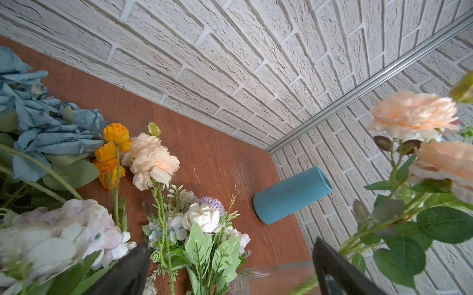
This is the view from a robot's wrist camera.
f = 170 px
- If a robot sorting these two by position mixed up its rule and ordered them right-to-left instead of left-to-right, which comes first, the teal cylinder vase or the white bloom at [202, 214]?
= the teal cylinder vase
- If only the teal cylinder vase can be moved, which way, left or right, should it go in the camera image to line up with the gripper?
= left
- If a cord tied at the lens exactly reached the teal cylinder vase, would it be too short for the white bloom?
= no
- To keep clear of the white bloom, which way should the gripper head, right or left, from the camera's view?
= right
